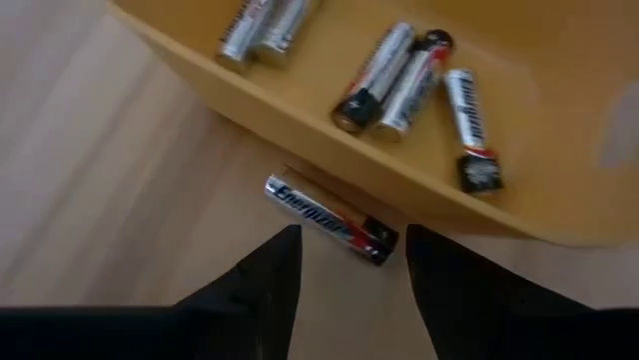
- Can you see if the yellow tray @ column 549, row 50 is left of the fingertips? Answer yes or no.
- no
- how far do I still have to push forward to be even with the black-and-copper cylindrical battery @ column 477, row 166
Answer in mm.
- 18 millimeters
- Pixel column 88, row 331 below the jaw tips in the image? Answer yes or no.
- yes
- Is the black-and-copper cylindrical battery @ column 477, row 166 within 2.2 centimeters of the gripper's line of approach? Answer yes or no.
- no
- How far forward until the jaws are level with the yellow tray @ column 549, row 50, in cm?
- 4.3 centimeters
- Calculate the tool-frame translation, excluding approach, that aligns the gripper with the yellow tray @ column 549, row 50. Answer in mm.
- 82 millimeters to the right, 61 millimeters up
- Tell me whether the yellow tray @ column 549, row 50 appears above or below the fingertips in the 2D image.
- above
